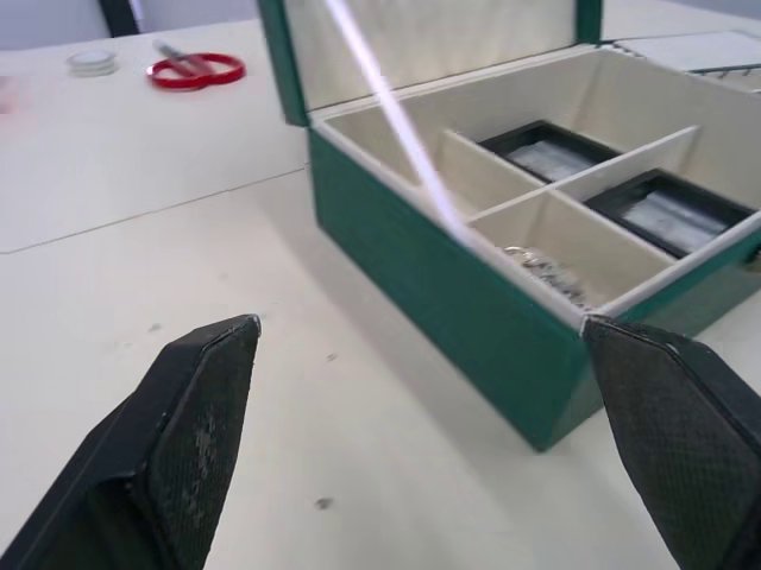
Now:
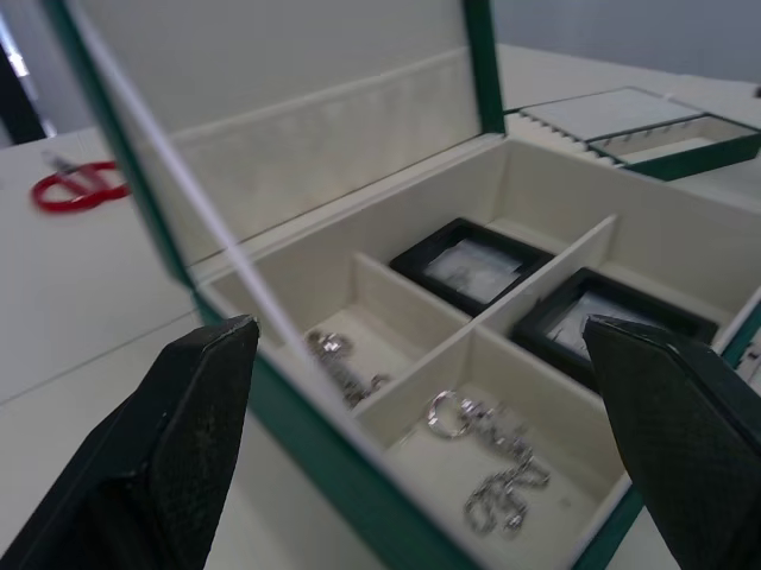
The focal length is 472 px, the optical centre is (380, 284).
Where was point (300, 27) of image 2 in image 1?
out of view
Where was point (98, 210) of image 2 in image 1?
[203, 92]
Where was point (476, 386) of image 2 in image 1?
[540, 250]
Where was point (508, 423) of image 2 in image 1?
[566, 278]
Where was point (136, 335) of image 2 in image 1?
[242, 184]
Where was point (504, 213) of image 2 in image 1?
[584, 126]
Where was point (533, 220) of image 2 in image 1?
[612, 133]
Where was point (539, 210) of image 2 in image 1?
[619, 123]
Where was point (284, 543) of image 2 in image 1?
[366, 333]
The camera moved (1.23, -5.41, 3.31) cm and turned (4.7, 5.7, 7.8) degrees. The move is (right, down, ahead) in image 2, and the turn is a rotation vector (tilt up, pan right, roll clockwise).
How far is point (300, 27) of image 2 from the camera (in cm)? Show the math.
Same point in image 1: out of view, so can't triangulate
Depth by eye ≈ 22.4 cm
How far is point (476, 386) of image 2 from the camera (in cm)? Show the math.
Same point in image 1: (540, 250)
Lens distortion: small
Without the rotation = (540, 250) rotated by (-4.7, -5.7, -7.8) degrees = (486, 272)
Disparity in y = 272 - 386 = -114 px
Pixels from centre = 272 - 284 = -12 px
Depth = (focal length · move down - pixels from centre · move ahead) / disparity = (472 · (-5.41) - (-12) · 3.31) / (-114) = (-2553.52 - (-39.72)) / (-114) = -2513.8 / (-114) = 22.1 cm
